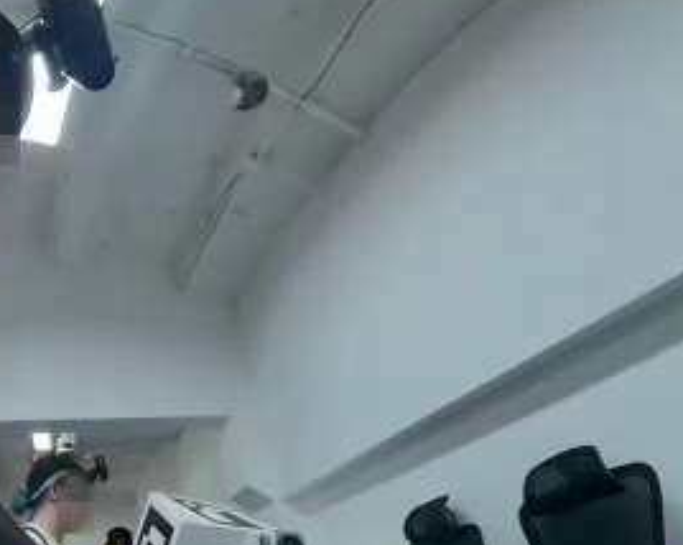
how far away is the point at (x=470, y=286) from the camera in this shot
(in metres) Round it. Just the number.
1.4
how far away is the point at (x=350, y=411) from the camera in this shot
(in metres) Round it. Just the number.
1.8
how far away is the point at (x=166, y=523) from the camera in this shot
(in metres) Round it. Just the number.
0.2
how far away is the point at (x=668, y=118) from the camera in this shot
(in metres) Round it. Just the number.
1.0
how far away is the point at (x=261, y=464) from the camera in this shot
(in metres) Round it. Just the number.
2.3
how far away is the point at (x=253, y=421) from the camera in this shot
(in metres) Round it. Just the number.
2.5
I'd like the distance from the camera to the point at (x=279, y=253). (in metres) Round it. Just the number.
2.7
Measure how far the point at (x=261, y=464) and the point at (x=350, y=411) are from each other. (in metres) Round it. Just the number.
1.0
